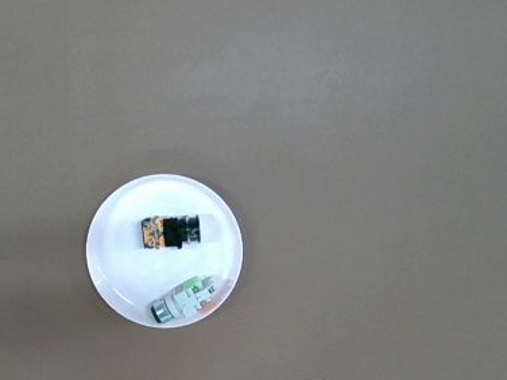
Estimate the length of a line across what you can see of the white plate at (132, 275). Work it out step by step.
Physical span ≈ 18.5 cm
Opposite edges: (86, 250), (242, 250)
Apparent span = 242 − 86 = 156 px
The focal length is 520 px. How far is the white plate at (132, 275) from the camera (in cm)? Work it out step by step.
Depth = focal length × physical span / apparent span = 520 × 18.5 / 156 = 61.7 cm
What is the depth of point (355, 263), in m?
0.635
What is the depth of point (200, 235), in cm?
60.5
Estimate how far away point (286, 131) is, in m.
0.617
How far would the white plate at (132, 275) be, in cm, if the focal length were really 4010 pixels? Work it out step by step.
Depth = focal length × physical span / apparent span = 4010 × 18.5 / 156 = 475.5 cm
